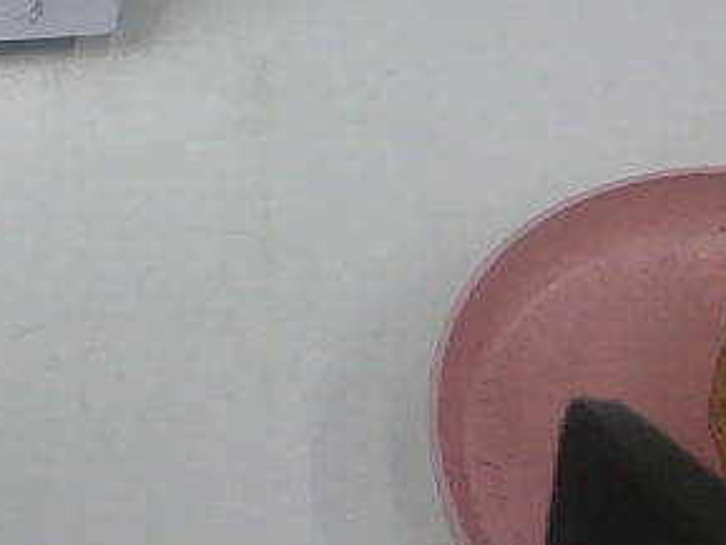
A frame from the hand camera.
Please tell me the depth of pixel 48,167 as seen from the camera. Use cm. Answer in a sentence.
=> As far as I can tell, pixel 48,167 is 48.8 cm from the camera.
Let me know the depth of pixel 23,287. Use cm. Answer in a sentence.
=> Pixel 23,287 is at a depth of 45.2 cm.
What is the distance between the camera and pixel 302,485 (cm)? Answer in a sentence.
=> The z-distance from the camera to pixel 302,485 is 40.3 cm.
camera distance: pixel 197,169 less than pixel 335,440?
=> No.
